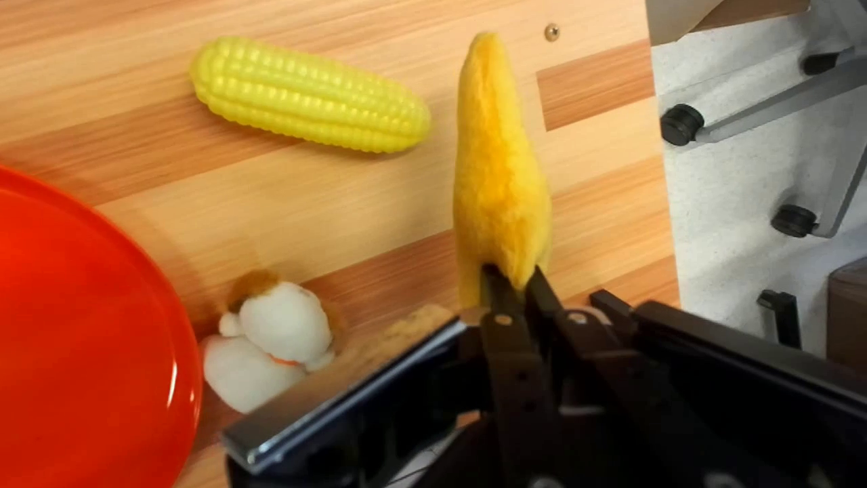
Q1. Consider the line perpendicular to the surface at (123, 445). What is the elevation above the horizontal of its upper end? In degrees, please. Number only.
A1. 76

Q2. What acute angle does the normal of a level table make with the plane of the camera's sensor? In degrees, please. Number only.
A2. 68

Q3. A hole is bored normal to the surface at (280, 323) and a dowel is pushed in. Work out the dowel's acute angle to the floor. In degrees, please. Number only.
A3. 80

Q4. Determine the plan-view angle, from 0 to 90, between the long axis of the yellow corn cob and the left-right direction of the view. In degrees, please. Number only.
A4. 14

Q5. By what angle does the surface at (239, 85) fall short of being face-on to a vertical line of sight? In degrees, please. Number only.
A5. 7

